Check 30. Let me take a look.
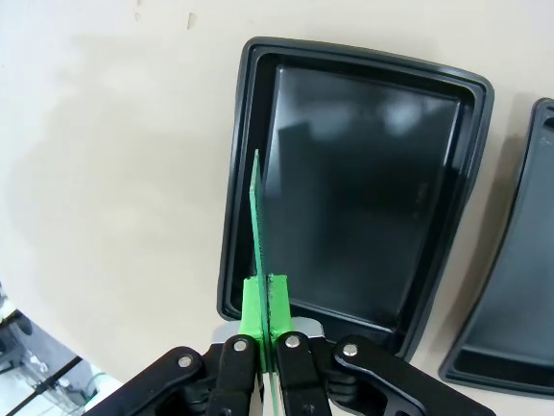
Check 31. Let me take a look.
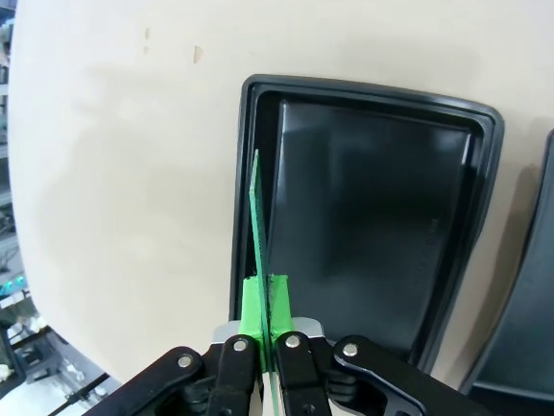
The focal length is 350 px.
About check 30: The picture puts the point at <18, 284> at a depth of 406 mm.
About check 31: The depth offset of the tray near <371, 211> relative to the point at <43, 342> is -2365 mm.
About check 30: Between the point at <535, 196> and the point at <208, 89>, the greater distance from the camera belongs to the point at <208, 89>.
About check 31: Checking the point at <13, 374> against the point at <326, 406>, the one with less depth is the point at <326, 406>.
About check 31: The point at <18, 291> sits 1820 mm from the camera.
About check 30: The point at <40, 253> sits 357 mm from the camera.
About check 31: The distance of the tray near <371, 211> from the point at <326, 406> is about 142 mm.
